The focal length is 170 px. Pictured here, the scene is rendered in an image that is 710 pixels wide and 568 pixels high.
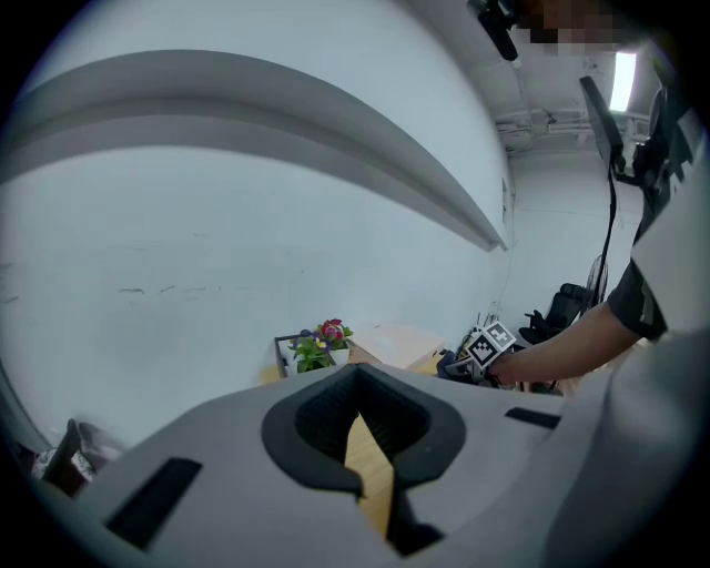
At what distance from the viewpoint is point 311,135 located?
384 mm

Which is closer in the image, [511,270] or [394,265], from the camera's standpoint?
[394,265]

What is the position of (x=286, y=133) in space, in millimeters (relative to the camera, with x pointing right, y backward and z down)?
(-191, -345, -410)

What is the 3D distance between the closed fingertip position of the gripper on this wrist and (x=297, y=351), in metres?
0.301

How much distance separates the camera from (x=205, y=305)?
328mm

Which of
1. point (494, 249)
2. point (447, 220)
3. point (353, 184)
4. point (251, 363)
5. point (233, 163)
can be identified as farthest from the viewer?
point (494, 249)

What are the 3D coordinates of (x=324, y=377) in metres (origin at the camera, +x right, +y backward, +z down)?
(-0.019, -0.089, 0.054)

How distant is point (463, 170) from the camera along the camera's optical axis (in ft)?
2.120

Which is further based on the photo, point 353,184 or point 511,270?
point 511,270

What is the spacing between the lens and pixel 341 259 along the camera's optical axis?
1.762 ft

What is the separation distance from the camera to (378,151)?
50.5cm

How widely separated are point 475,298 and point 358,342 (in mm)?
1656

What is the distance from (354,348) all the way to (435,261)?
2.220 feet

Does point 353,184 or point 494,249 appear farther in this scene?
point 494,249

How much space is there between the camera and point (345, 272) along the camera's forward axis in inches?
21.92

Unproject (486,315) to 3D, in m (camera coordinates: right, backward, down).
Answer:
(1.661, -1.822, 0.409)

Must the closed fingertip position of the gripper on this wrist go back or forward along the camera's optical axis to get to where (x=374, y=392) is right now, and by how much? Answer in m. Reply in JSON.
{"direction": "back", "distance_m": 0.023}

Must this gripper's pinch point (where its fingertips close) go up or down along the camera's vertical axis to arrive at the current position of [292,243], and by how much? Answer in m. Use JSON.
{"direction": "up", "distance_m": 0.164}

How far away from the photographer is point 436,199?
808mm

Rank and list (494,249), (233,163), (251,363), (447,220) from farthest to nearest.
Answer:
(494,249), (447,220), (251,363), (233,163)

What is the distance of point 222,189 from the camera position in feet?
0.983

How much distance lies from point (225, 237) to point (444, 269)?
1.091 metres

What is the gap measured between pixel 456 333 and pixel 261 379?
5.268 ft

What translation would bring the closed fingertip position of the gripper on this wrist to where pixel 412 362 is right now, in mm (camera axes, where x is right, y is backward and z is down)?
(157, -352, 182)

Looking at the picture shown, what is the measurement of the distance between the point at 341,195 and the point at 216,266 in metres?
0.402

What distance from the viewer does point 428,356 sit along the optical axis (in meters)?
0.532

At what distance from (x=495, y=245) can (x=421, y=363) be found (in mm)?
2140
